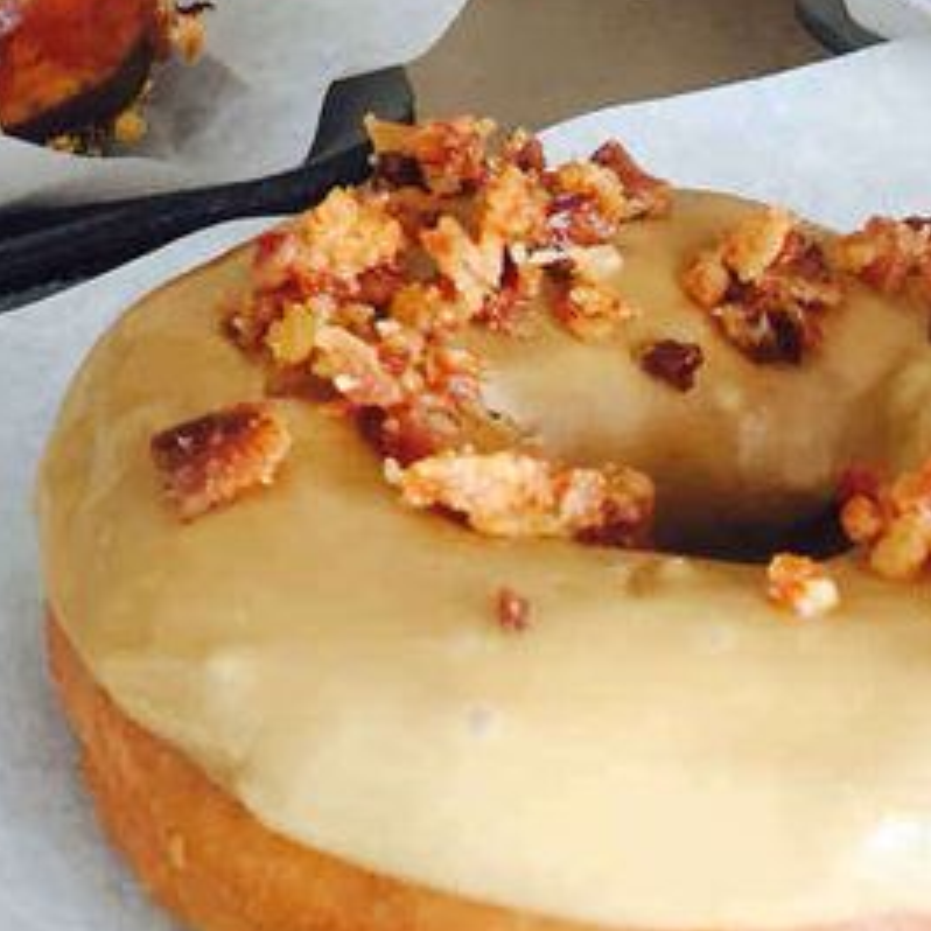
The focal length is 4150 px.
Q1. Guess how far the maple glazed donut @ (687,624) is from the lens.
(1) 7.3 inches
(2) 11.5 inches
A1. (2)

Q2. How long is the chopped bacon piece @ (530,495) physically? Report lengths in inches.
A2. 0.8 inches

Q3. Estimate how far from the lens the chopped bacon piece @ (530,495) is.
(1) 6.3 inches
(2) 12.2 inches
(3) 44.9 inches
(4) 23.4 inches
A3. (2)

